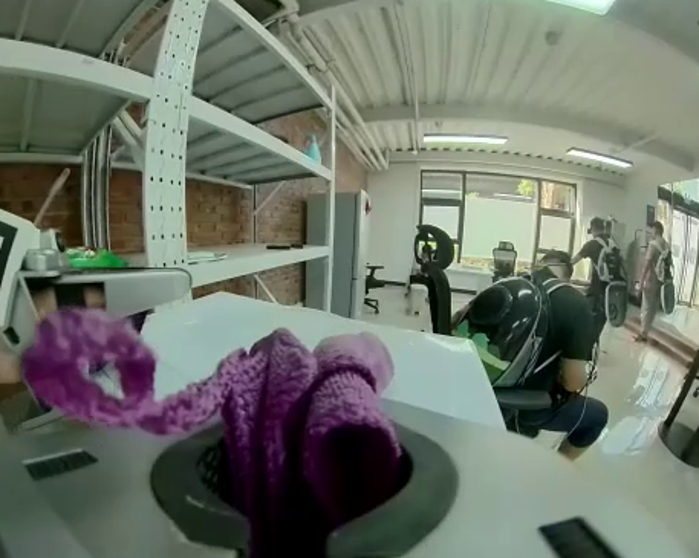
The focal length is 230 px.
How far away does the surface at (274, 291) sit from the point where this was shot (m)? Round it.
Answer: 2.0 m.
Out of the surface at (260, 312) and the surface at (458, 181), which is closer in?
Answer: The surface at (260, 312).
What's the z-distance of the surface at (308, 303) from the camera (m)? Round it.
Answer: 2.5 m.
